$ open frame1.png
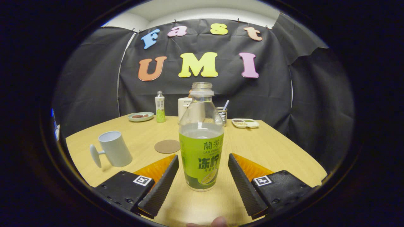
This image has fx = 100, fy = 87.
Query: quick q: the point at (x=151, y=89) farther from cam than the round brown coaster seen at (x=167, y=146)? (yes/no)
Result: yes
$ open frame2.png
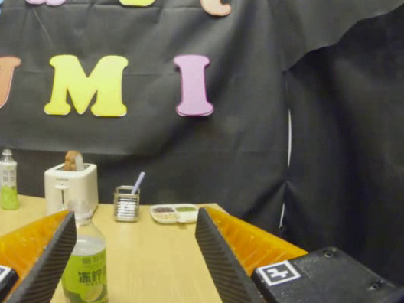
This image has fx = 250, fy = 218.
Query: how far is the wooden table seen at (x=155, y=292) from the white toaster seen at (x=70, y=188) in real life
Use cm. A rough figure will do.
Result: around 40 centimetres
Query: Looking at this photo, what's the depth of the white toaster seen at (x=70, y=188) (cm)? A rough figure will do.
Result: around 58 centimetres
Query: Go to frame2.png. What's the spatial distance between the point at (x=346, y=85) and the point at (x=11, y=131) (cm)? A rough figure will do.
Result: around 122 centimetres
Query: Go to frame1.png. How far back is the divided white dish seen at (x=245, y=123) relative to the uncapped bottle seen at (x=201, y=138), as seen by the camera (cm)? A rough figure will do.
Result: around 43 centimetres
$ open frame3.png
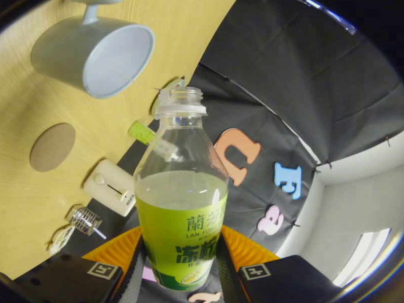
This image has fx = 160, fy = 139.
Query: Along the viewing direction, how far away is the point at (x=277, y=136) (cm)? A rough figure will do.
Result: around 106 centimetres
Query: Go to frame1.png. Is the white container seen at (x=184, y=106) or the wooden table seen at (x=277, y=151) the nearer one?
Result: the wooden table
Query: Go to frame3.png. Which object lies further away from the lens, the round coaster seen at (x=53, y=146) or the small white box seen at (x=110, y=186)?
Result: the small white box
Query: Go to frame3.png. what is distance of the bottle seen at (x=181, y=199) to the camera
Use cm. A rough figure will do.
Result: around 8 centimetres
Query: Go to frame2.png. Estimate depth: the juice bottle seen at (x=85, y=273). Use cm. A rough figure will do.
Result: around 22 centimetres
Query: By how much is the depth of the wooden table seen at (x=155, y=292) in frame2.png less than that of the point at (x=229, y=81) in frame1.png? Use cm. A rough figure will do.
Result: 41 centimetres
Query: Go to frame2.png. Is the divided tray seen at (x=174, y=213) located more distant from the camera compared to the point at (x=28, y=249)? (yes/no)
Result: yes
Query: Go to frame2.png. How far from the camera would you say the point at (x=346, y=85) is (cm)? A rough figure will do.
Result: around 66 centimetres
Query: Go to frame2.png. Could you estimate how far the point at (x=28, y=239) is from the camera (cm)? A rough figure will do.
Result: around 9 centimetres
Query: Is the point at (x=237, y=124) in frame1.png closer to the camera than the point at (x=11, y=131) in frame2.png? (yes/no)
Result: yes
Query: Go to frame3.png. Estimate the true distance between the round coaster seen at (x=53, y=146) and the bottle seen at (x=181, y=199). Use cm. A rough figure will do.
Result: around 32 centimetres
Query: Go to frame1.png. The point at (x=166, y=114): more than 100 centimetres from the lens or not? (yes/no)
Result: no
